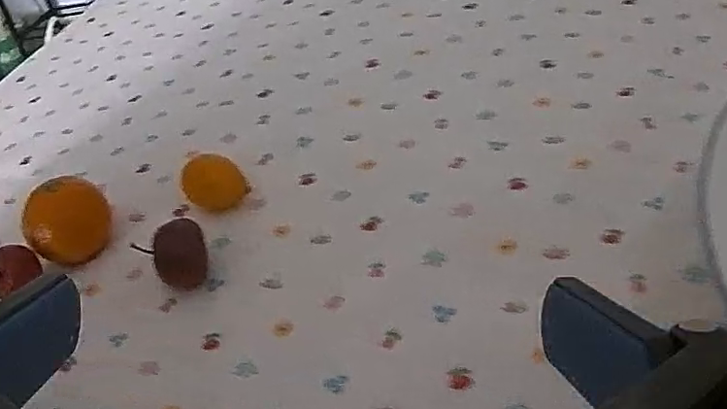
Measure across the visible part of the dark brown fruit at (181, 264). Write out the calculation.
Physical size ≈ 2.6 cm
Edges: (175, 220), (185, 289)
Apparent size = √((185 - 175)² + (289 - 220)²) = 70 px
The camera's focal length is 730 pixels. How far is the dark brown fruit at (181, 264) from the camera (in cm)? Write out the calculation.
Distance = focal length × physical size / apparent size = 730 × 2.6 / 70 = 27.1 cm
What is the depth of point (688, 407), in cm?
6.7
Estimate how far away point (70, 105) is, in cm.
43.3
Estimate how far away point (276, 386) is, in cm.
21.6
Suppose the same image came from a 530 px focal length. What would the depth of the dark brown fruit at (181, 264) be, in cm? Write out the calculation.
Distance = focal length × physical size / apparent size = 530 × 2.6 / 70 = 19.7 cm
